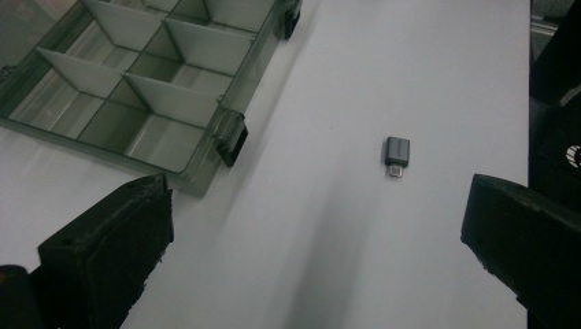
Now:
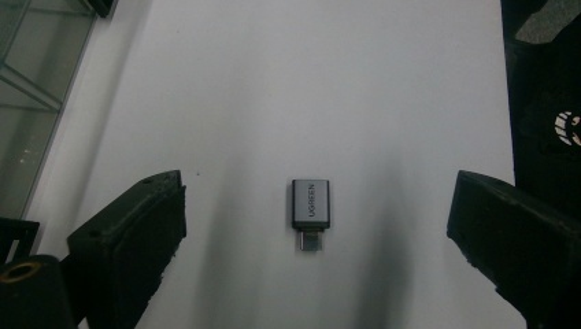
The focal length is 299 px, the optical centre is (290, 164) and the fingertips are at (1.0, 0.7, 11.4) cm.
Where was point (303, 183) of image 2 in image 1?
[395, 139]
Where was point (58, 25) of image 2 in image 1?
[253, 41]
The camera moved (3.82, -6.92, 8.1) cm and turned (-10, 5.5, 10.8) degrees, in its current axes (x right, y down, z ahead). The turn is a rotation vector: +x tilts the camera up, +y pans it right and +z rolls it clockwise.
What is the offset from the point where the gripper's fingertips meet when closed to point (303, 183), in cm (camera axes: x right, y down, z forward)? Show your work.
Same point in image 1: (395, 139)
Lens distortion: small
Corrected for the turn = (395, 139) rotated by (10, -5.5, -10.8) degrees = (355, 70)
Disparity in y = 70 - 183 = -113 px
Pixels from centre = 70 - 164 = -94 px
Depth = (focal length * move down - pixels from centre * move ahead) / disparity = (299 * (-6.92) - (-94) * 8.1) / (-113) = (-2069.08 - (-761.4)) / (-113) = -1307.68 / (-113) = 11.6 cm
Right of the camera = (x - centre x) * depth / focal length = (303 - 290) * 11.6 / 299 = 0.5 cm
Down from the camera = (y - centre y) * depth / focal length = (183 - 164) * 11.6 / 299 = 0.7 cm
Offset = (right, down, depth) - fingertips = (0.5, 0.7, 11.6) - (1.0, 0.7, 11.4) = (-0.5, 0.0, 0.2) cm
Would the fingertips close on that exact spot? yes
